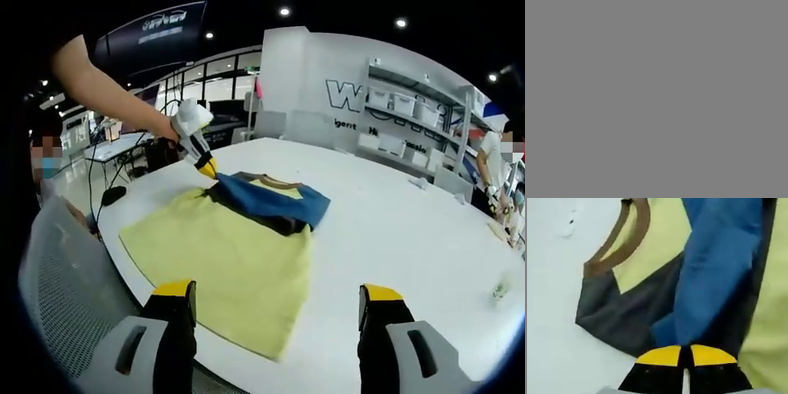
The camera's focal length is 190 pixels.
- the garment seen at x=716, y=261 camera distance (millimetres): 165
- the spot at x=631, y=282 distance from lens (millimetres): 212
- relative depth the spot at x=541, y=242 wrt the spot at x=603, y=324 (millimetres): 133
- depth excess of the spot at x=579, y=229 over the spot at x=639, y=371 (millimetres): 207
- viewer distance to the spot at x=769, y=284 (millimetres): 159
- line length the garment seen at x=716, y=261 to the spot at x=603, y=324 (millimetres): 134
